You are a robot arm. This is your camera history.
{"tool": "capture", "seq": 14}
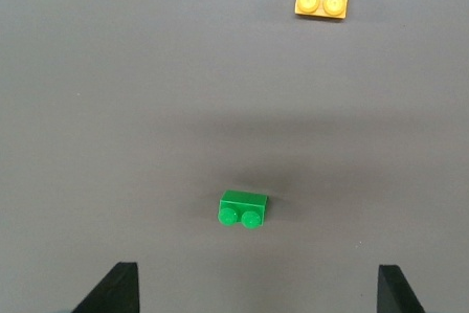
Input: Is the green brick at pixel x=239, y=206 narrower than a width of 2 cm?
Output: no
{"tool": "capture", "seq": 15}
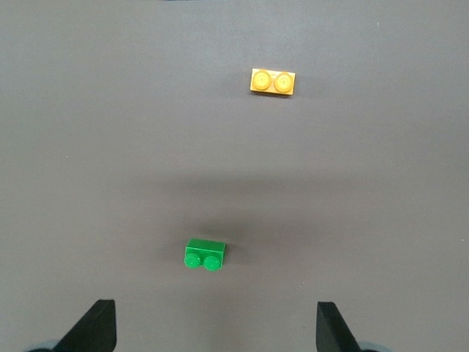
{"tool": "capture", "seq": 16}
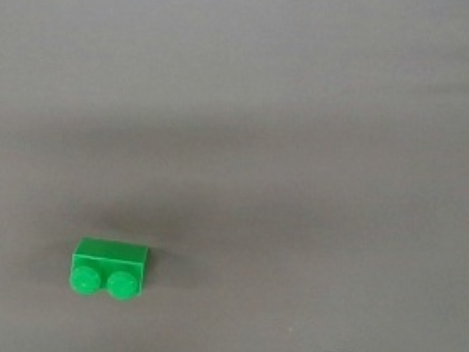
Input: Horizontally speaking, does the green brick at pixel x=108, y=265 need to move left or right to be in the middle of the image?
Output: right
